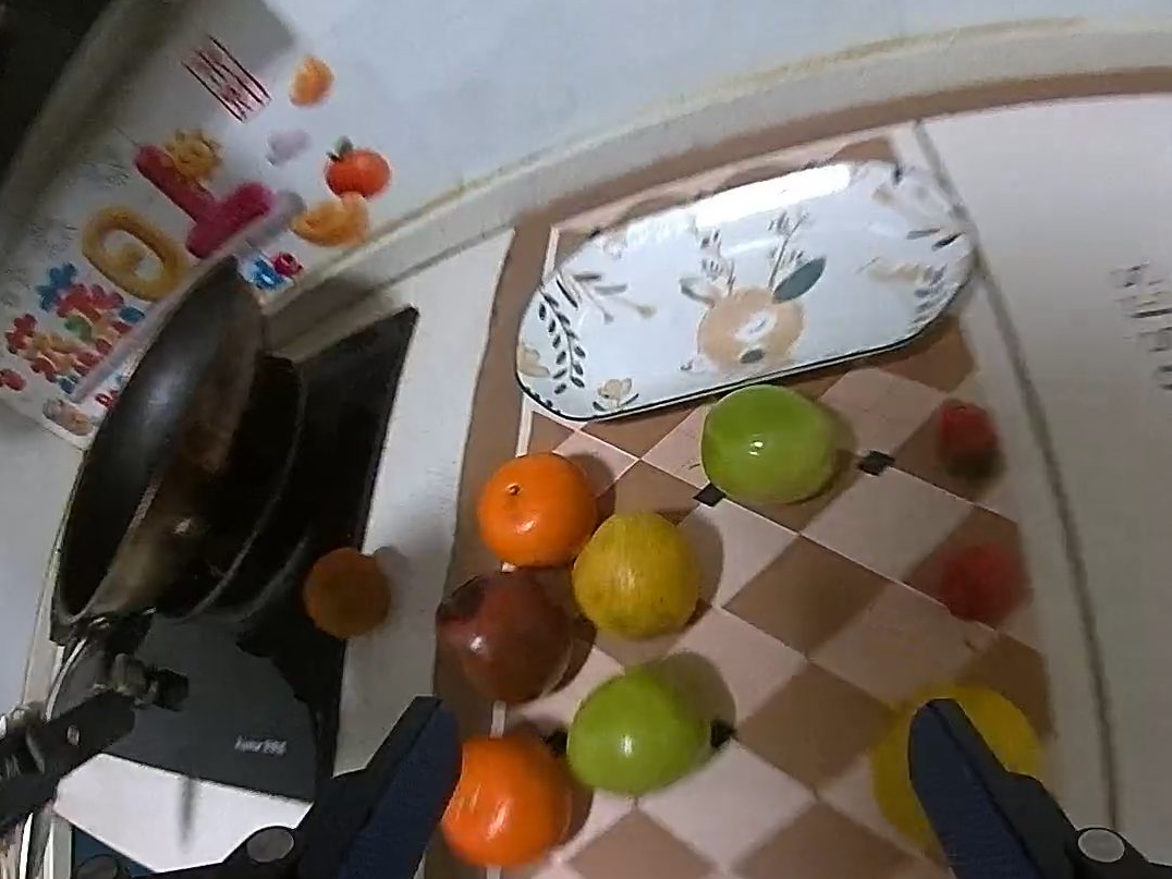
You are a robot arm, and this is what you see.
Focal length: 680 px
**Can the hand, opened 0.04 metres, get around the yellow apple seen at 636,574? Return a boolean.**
False

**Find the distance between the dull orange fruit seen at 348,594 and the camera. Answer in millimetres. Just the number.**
380

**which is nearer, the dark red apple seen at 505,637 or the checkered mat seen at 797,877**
checkered mat

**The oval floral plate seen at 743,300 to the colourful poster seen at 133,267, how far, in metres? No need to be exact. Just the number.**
0.66

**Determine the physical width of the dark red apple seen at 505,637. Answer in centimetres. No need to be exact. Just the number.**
6

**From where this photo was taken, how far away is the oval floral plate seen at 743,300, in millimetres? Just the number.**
376

